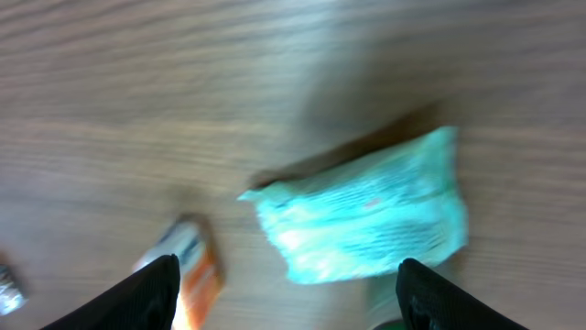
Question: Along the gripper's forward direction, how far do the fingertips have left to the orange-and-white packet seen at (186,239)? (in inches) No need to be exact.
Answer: About 4in.

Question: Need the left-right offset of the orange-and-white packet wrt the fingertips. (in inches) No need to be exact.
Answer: 3in left.

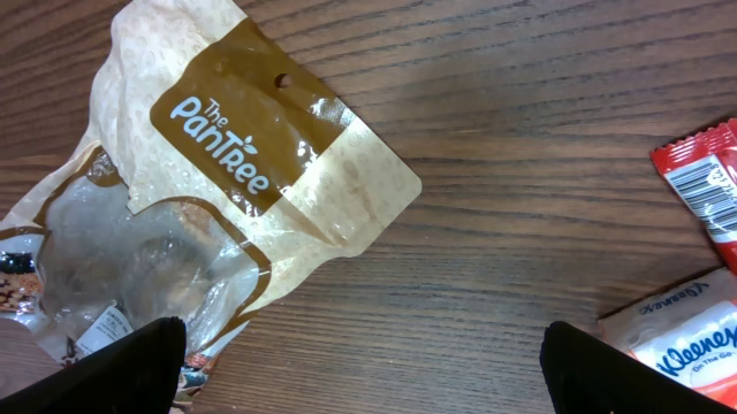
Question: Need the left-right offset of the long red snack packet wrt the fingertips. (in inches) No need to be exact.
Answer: 5in right.

